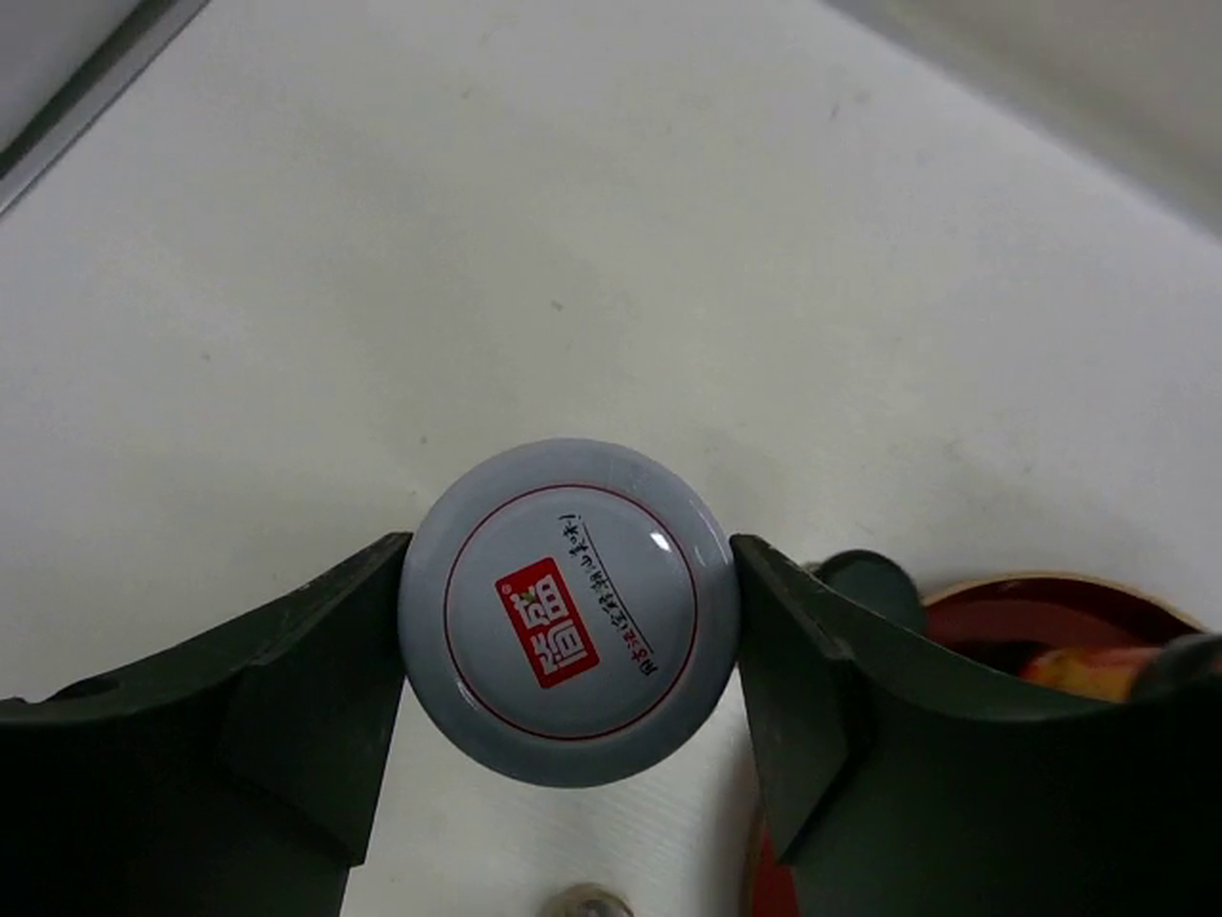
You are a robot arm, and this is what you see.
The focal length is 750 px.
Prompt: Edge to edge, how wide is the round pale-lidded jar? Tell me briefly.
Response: Roughly 60mm.

